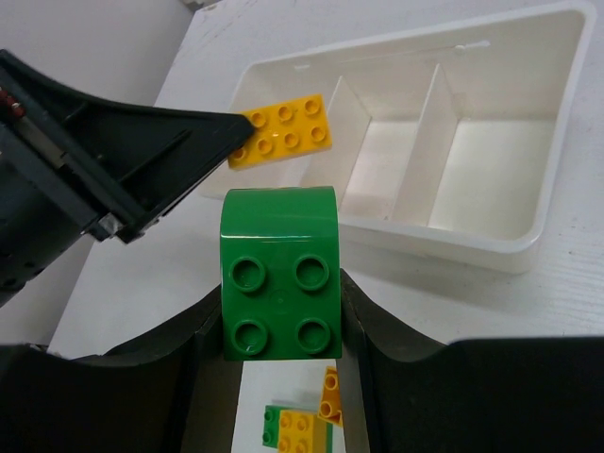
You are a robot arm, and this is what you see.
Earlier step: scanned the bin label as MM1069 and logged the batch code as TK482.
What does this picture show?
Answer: It shows a gripper holding a toy brick over a pale table, with a second gripper, a divided box and some more bricks nearby.
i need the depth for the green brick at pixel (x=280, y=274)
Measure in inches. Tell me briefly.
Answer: Measured from the camera, the green brick at pixel (x=280, y=274) is 3.8 in away.
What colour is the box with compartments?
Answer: The box is white.
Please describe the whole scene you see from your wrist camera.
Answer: A green toy brick is held between the dark fingers at the bottom of the view, above a pale table. Another dark gripper reaches in from the left with a yellow brick at its tip, next to a white box with dividers inside. A few more green and yellow-orange bricks lie on the table below.
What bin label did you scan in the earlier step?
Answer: MM1069
